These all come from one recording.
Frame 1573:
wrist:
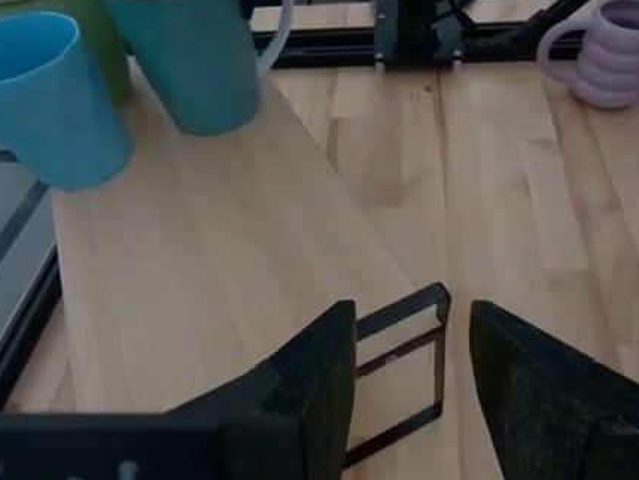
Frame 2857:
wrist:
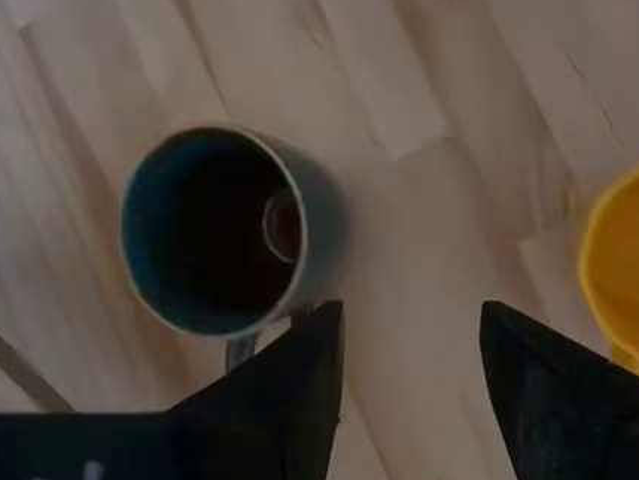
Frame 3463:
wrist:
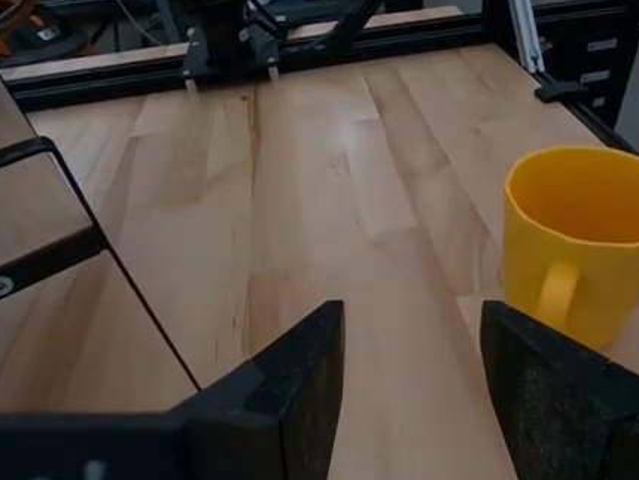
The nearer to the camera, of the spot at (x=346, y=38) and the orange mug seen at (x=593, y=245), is the orange mug seen at (x=593, y=245).
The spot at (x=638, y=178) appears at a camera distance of 0.25 m.
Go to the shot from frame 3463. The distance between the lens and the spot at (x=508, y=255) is 0.26 m.
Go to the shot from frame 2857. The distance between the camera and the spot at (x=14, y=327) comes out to 0.43 m.
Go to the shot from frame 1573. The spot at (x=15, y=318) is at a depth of 0.48 m.
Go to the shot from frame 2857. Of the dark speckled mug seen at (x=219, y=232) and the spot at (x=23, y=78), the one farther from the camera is the spot at (x=23, y=78).
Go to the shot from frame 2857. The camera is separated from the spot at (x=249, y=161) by 0.29 m.
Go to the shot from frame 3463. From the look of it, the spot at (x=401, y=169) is 0.44 m from the camera.
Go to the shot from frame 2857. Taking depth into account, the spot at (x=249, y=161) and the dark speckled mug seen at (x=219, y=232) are 0.05 m apart.
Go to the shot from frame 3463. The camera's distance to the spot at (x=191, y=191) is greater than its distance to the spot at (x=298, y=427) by 0.39 m.
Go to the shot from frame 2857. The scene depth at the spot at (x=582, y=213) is 0.26 m.
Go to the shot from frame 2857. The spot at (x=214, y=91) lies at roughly 0.35 m from the camera.
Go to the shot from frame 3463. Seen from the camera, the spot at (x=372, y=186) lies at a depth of 0.43 m.
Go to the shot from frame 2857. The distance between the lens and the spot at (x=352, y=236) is 0.31 m.
